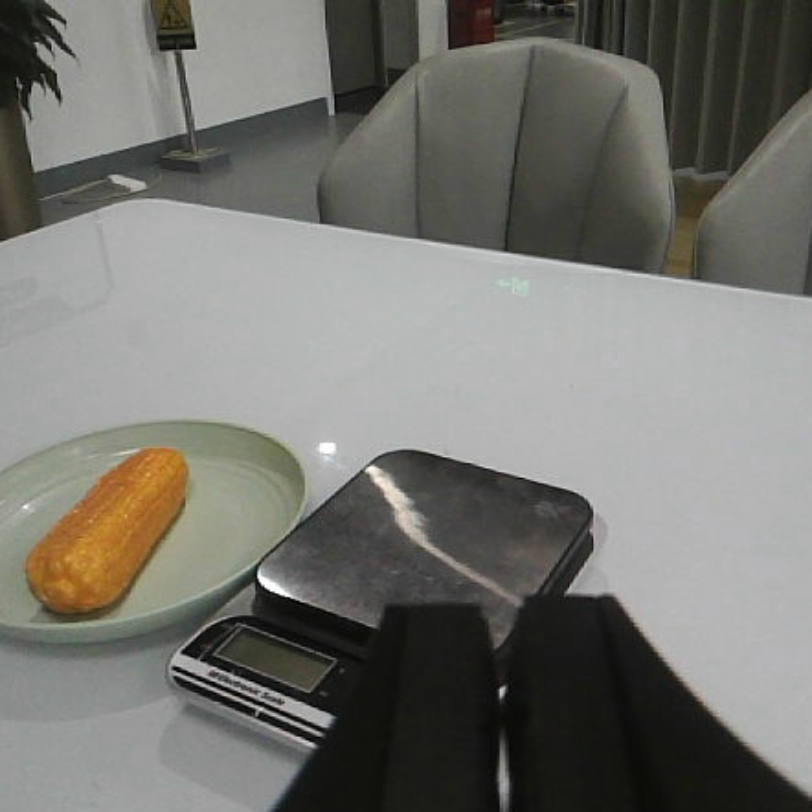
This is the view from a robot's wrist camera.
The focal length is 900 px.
Prompt: The corn is the destination. Which way should the scale at (425, 528) be pushed: left or right?
Response: left

Prompt: Is the corn narrow enough to fit between gripper fingers that open to 0.07 meters? Yes or no?
Response: Yes

Prompt: In this image, would the corn be right or left of the green plate at (247, 487)?
Response: left

